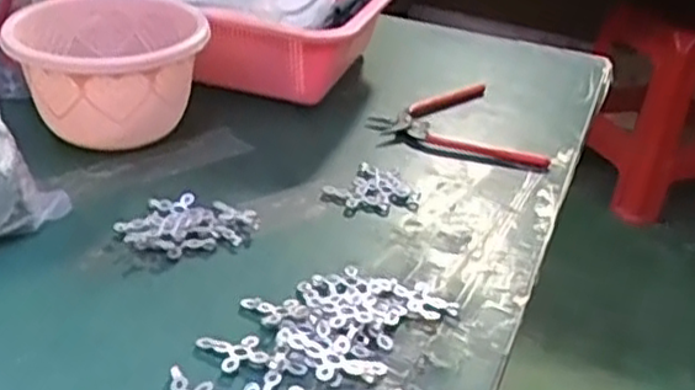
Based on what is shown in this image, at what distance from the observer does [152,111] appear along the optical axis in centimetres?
58.2

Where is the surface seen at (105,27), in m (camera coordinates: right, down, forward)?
(-0.198, -0.137, 0.650)

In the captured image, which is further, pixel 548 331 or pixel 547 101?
pixel 548 331

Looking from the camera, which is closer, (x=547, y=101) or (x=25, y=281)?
(x=25, y=281)

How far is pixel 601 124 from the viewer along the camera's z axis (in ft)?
6.404

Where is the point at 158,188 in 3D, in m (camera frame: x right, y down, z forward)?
(-0.132, -0.004, 0.559)

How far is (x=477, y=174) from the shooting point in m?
0.616

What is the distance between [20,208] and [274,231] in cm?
16.1

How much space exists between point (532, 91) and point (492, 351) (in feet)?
1.208

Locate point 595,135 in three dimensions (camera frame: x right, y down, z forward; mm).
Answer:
(598, -143, 1952)

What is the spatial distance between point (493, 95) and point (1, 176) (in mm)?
437

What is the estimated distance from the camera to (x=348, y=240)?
1.735 feet

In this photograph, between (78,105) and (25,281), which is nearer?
(25,281)

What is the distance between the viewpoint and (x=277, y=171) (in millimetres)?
601

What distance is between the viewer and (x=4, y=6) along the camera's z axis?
2.077 feet

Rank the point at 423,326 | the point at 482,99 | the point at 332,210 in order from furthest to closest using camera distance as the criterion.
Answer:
1. the point at 482,99
2. the point at 332,210
3. the point at 423,326

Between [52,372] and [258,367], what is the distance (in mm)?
104

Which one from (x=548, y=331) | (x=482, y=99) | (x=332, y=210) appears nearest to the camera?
(x=332, y=210)

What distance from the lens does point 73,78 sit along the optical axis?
1.796 feet

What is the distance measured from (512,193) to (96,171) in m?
0.305

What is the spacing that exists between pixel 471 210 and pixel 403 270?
0.087 m

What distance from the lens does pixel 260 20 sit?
2.145ft

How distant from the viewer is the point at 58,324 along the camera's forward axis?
1.441 feet
